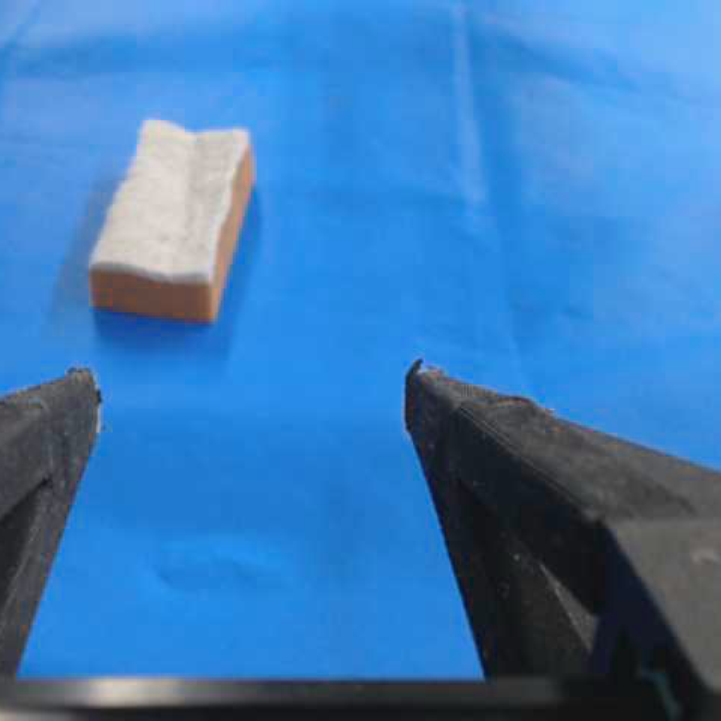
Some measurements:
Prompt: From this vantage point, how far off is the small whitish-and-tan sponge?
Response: In this image, the depth of the small whitish-and-tan sponge is roughly 16.5 inches.

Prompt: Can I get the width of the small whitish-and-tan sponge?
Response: In reality, the small whitish-and-tan sponge is 2.3 inches wide.

